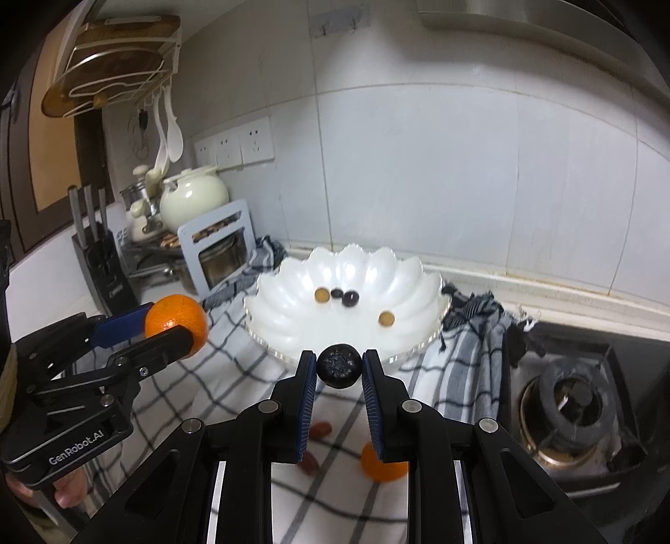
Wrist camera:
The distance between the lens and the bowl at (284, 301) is 16.2 inches.
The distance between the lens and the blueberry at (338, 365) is 4.6 inches.
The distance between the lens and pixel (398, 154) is 14.6 inches.
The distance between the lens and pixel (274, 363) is 13.1 inches.
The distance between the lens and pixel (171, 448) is 2.1 inches.
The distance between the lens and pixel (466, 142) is 12.3 inches.
